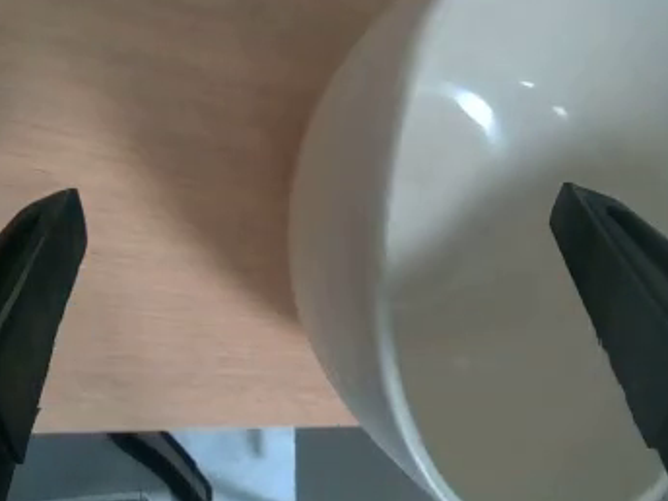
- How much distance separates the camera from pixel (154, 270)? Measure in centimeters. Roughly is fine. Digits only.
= 14
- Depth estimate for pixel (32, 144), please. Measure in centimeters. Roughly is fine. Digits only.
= 13
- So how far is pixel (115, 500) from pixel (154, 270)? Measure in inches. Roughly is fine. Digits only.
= 27
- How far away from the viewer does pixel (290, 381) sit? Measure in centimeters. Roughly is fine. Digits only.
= 17
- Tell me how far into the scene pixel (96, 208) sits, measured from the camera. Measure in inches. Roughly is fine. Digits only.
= 5
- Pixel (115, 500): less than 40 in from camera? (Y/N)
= Y.
